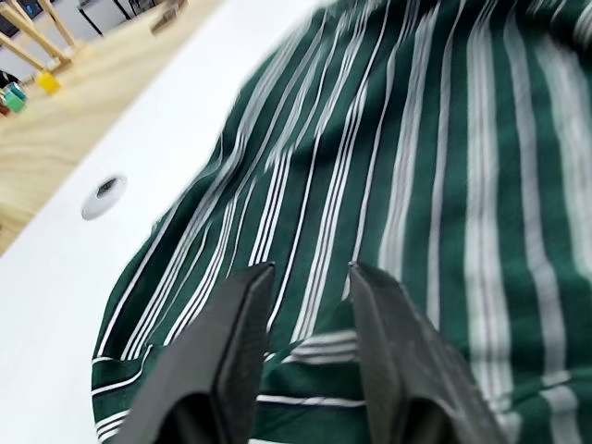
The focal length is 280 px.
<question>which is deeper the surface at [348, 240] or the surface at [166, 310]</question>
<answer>The surface at [166, 310].</answer>
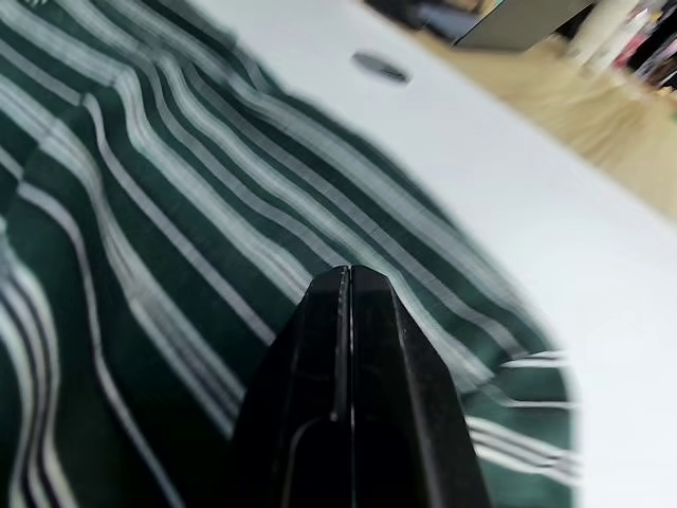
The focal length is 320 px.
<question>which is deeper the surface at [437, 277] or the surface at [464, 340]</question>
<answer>The surface at [437, 277].</answer>
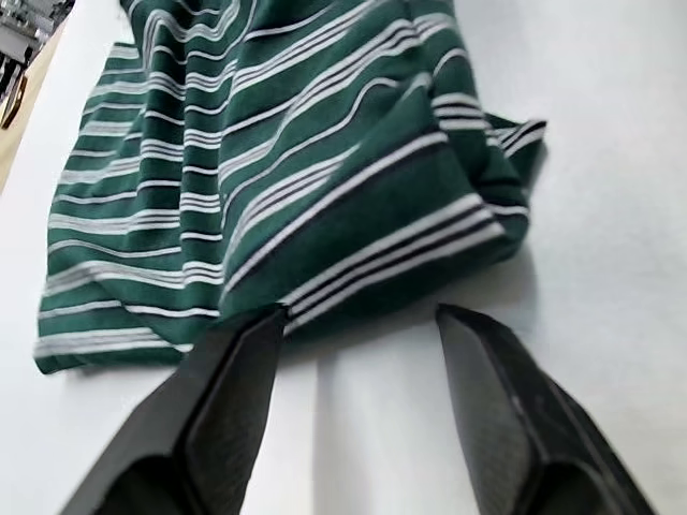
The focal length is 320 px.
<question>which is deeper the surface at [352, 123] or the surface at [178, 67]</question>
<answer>The surface at [178, 67].</answer>
